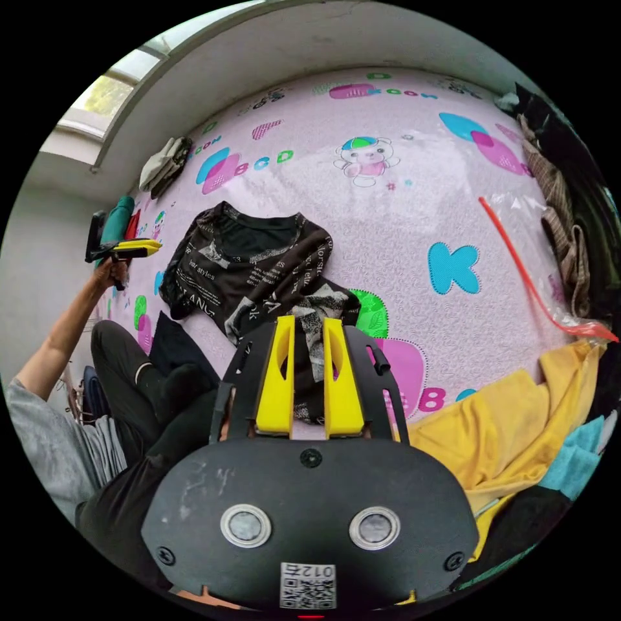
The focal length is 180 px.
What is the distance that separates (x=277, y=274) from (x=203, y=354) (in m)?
0.257

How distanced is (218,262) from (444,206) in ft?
1.419

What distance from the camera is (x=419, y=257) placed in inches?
9.17

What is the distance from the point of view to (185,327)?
0.386 meters

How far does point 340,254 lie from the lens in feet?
0.890

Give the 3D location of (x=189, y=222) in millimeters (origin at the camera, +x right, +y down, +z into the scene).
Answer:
(-346, -269, 412)

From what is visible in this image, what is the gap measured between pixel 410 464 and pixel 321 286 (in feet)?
0.778

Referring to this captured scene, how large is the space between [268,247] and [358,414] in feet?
1.022

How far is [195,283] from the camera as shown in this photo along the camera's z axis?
1.142ft

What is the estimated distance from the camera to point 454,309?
215mm

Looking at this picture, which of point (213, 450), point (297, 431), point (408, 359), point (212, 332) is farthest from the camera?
point (212, 332)

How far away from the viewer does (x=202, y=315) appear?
1.200 ft

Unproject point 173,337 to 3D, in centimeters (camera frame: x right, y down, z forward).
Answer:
(-35.5, 5.5, 39.2)

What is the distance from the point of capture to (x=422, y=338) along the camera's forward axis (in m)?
0.230

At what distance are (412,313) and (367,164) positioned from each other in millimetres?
282

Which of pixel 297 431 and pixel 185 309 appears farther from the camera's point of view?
pixel 185 309

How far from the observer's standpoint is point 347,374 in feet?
0.256

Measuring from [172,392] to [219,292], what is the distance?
23.6 centimetres

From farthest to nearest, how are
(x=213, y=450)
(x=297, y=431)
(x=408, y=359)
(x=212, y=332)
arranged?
(x=212, y=332) > (x=297, y=431) > (x=408, y=359) > (x=213, y=450)

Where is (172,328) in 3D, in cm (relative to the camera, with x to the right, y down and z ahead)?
(-36.7, 3.4, 40.1)

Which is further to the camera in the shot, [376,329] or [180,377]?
[180,377]

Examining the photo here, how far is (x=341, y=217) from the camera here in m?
0.272
